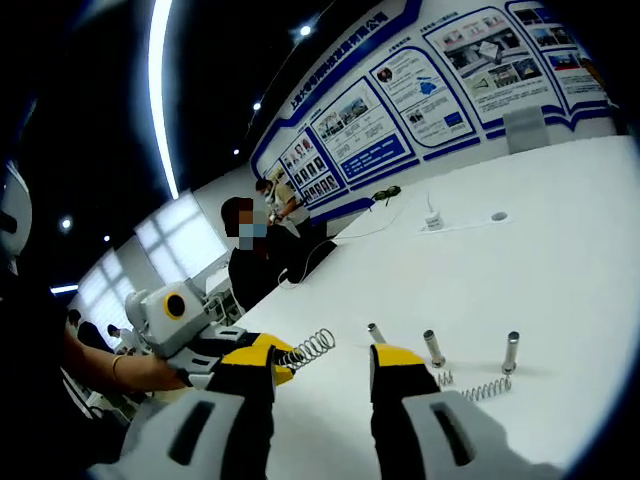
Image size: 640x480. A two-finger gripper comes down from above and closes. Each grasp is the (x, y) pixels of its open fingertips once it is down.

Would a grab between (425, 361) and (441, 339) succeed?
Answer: Yes

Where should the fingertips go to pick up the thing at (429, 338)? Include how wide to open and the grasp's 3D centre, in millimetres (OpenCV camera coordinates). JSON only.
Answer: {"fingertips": [[416, 360], [452, 339]], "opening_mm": 45, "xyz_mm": [119, 111, 185]}

